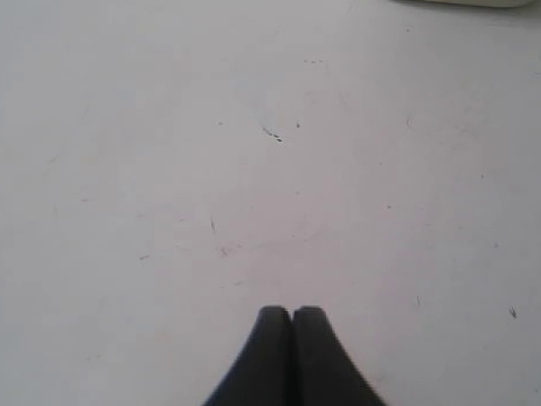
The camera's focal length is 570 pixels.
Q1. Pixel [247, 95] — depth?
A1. 13.1 inches.

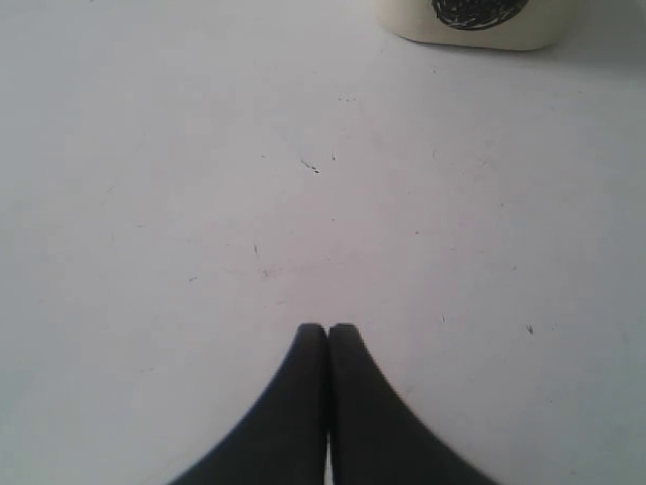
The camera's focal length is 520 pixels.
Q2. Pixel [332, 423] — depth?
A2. 3.7 inches.

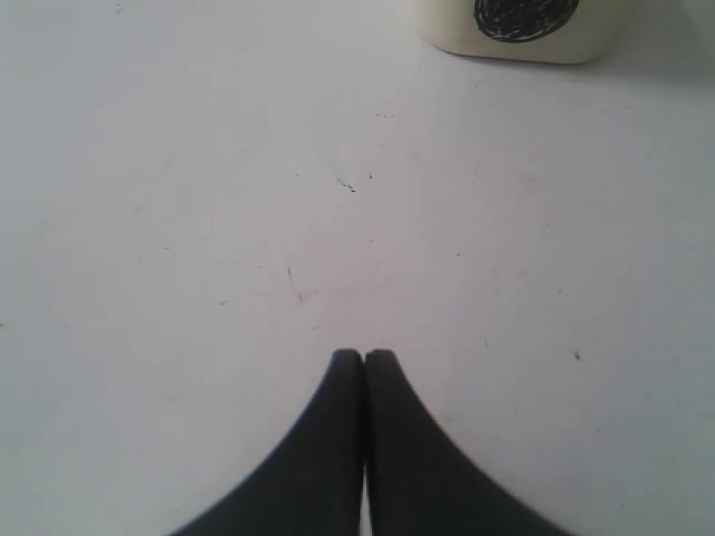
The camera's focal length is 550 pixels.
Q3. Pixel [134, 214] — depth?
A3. 11.3 inches.

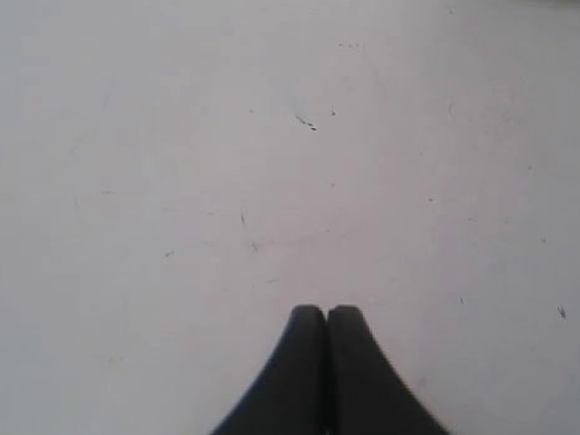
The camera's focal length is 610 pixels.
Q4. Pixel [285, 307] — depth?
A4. 9.6 inches.

